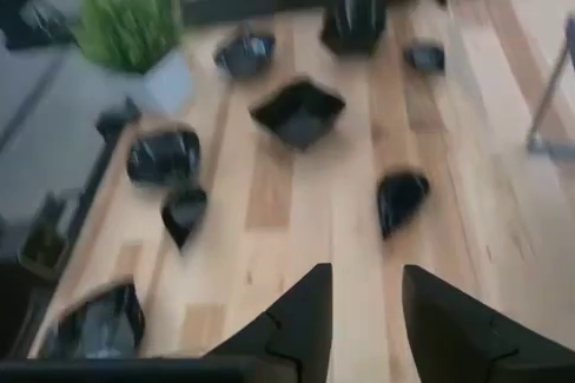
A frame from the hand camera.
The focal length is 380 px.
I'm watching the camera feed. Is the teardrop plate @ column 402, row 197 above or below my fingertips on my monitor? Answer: above
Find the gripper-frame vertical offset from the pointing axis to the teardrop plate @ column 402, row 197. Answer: 5.7 centimetres down
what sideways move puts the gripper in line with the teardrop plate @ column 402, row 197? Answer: 5.5 centimetres to the right
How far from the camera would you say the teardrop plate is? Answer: 36.5 centimetres
